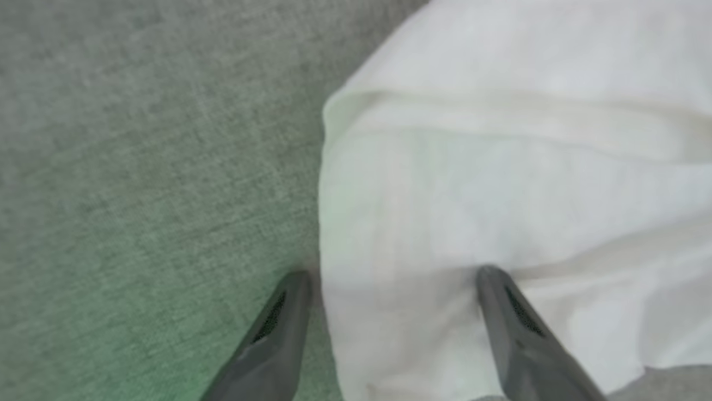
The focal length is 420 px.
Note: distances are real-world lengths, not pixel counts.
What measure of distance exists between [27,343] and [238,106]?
0.239 feet

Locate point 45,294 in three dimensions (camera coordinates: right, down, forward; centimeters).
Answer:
(-6.9, 2.1, 9.9)

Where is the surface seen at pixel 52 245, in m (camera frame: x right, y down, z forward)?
(-0.067, 0.010, 0.098)

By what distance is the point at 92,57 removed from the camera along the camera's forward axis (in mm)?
95

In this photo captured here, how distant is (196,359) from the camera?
101 mm

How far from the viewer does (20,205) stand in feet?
0.32

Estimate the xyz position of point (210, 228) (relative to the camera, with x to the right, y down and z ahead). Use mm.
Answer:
(-32, 6, 98)

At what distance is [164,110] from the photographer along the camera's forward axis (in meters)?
0.10

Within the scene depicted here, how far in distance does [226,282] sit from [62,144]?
0.04 metres

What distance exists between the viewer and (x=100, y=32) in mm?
95

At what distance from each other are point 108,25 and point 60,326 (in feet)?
0.22

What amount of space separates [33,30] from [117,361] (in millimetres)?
74

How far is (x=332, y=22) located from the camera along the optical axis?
94 millimetres

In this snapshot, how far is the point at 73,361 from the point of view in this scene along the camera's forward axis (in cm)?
10.1

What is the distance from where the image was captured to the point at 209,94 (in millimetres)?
96

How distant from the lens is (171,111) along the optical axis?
96 millimetres

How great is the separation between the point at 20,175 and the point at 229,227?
0.150 ft

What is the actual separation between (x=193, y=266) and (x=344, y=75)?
2.14 inches
